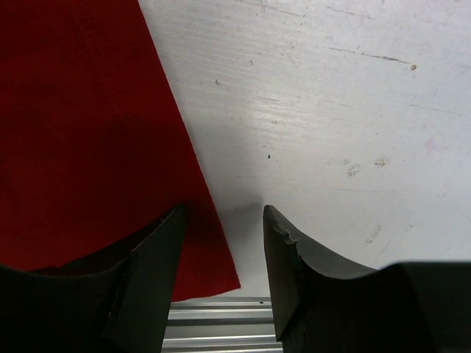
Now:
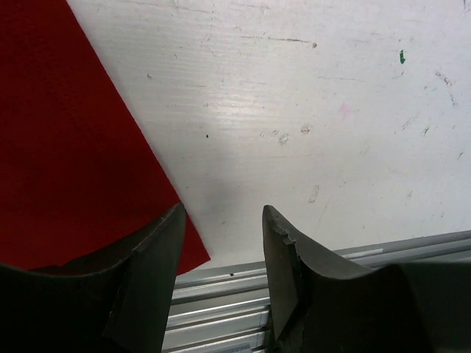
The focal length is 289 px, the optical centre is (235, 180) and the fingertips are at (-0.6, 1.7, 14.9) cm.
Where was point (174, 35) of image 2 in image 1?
[254, 38]
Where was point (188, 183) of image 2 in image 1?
[236, 205]
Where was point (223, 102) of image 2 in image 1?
[294, 121]
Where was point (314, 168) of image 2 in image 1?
[380, 206]
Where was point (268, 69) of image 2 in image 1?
[354, 89]
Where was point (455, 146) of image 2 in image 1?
out of view
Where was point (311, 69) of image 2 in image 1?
[403, 95]
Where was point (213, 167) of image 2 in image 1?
[268, 191]
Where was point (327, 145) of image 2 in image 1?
[401, 182]
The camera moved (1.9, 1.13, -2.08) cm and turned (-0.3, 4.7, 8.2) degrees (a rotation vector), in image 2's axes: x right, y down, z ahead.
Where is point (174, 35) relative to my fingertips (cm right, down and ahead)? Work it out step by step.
Same point in image 1: (254, 38)
Lens distortion: small
Corrected for the turn = (254, 38) rotated by (0.3, -4.7, -8.2) degrees = (210, 36)
Disparity in x = 210 - 174 = 36 px
Pixels from centre = 210 - 235 = -25 px
Depth = (focal length × move right - pixels from centre × move ahead) / disparity = (289 × 1.9 - (-25) × (-2.08)) / 36 = (549.1 - 52) / 36 = 497.1 / 36 = 13.8 cm
Right of the camera = (x - centre x) × depth / focal length = (174 - 235) × 13.8 / 289 = -2.9 cm
Down from the camera = (y - centre y) × depth / focal length = (35 - 180) × 13.8 / 289 = -6.9 cm
Offset = (right, down, depth) - fingertips = (-2.9, -6.9, 13.8) - (-0.6, 1.7, 14.9) = (-2.3, -8.6, -1.1) cm
Between the fingers? no
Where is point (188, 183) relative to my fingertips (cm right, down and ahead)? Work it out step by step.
Same point in image 1: (236, 205)
Lens distortion: small
Corrected for the turn = (236, 205) rotated by (0.3, -4.7, -8.2) degrees = (216, 205)
Disparity in x = 216 - 188 = 28 px
Pixels from centre = 216 - 235 = -19 px
Depth = (focal length × move right - pixels from centre × move ahead) / disparity = (289 × 1.9 - (-19) × (-2.08)) / 28 = (549.1 - 39.52) / 28 = 509.58 / 28 = 18.2 cm
Right of the camera = (x - centre x) × depth / focal length = (188 - 235) × 18.2 / 289 = -3.0 cm
Down from the camera = (y - centre y) × depth / focal length = (183 - 180) × 18.2 / 289 = 0.2 cm
Offset = (right, down, depth) - fingertips = (-3.0, 0.2, 18.2) - (-0.6, 1.7, 14.9) = (-2.4, -1.5, 3.3) cm
Between the fingers? no
